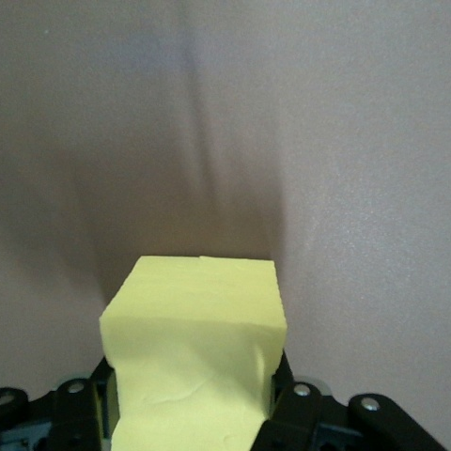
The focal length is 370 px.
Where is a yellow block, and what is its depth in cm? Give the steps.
Position in the image: (193, 326)
Edges: (105, 353), (280, 353)
Size in pixels = 280 − 105 = 175 px
True size ≈ 5.9 cm
Depth = focal length × true size ÷ size in pixels = 370 × 5.9 ÷ 175 = 12.5 cm
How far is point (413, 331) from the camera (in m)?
0.178
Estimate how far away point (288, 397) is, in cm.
11.1
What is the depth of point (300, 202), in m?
0.166
